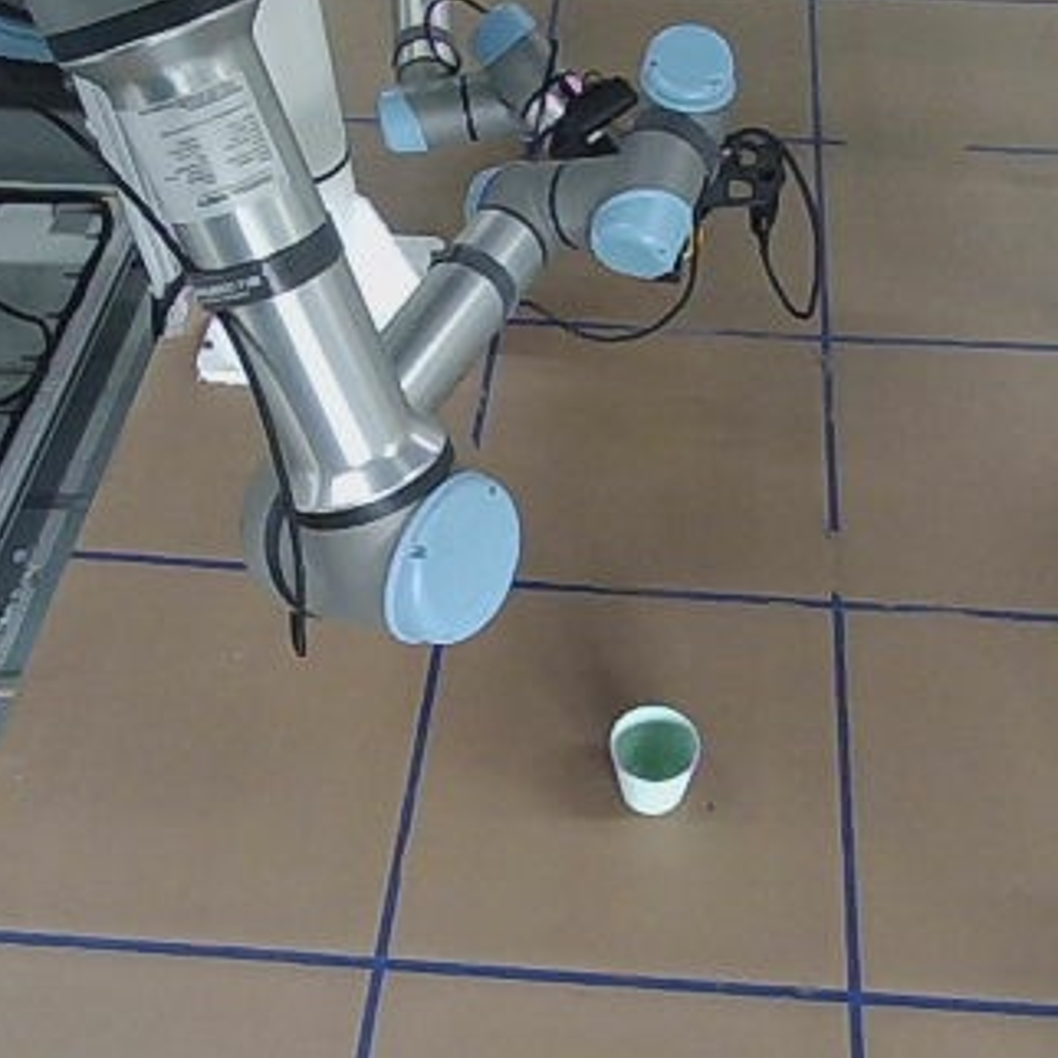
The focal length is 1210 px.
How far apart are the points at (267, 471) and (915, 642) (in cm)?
65.7
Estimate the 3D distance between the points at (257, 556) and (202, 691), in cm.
36.9
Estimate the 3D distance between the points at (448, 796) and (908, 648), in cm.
47.3
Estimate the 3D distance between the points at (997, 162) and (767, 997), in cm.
122.0
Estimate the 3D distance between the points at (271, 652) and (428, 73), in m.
0.722
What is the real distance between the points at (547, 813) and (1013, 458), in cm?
67.3
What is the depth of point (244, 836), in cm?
109.0
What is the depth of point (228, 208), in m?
0.663
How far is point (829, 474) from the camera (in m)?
1.342
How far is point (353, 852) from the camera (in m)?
1.082
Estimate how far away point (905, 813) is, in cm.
110.5
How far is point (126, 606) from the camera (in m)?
1.234
